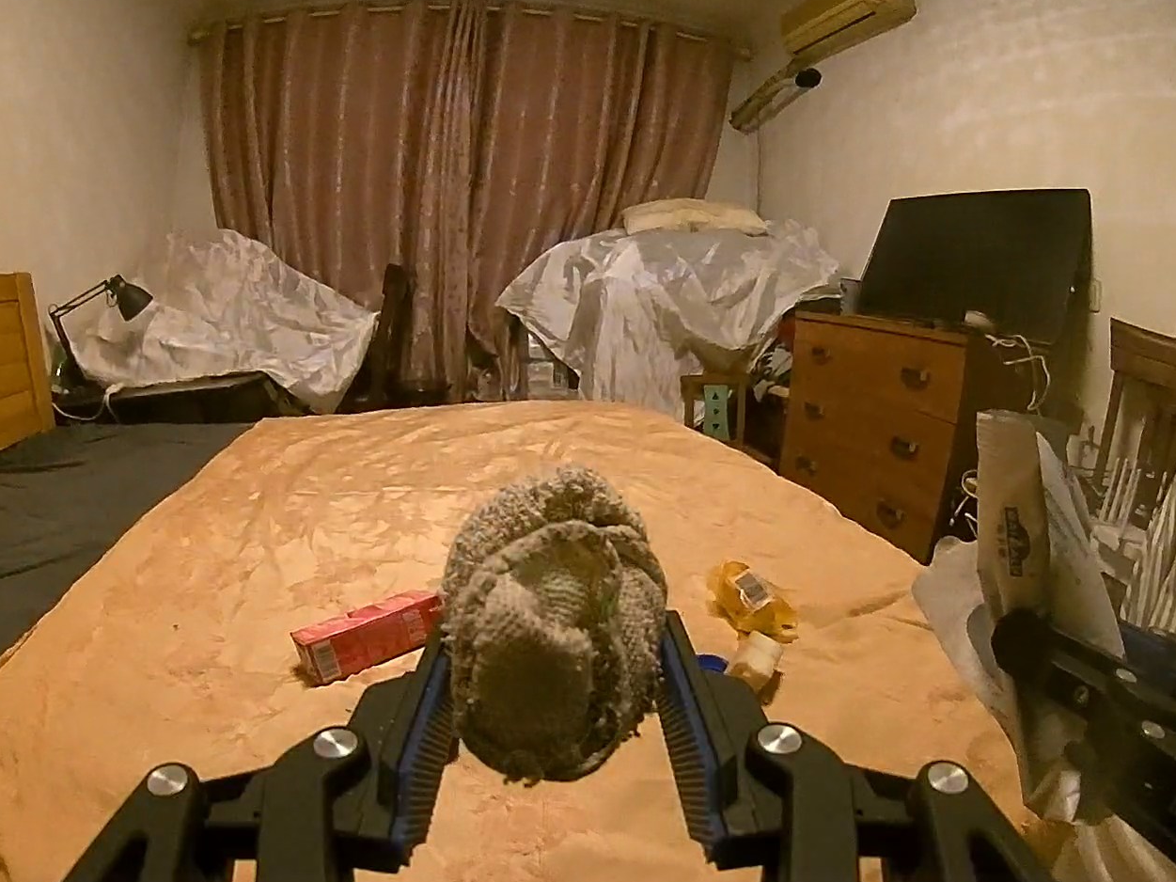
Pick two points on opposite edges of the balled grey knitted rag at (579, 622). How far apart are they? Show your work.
True size ~ 3.8 cm
Edge pixels: (443, 643), (666, 610)
Size in the image = sqrt((666 - 443)**2 + (643 - 610)**2) = 225 px
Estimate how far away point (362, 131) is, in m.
2.126
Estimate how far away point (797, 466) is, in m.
1.803
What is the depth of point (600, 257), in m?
2.178
